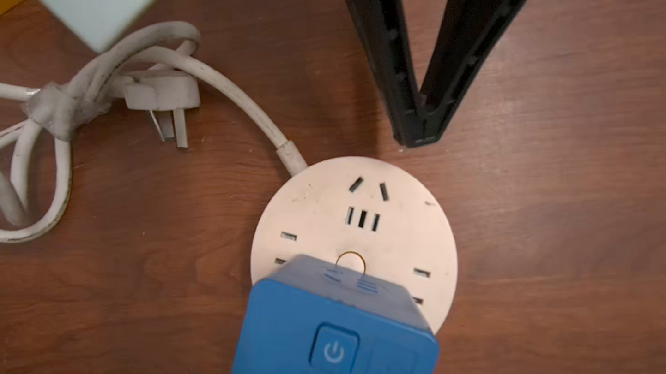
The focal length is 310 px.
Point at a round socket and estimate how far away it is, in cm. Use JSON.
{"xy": [371, 206], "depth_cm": 16.9}
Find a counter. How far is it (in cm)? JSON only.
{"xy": [84, 306], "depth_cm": 19.8}
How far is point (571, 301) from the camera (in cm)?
18.6
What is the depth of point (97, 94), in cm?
16.1
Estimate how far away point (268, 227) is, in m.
0.17
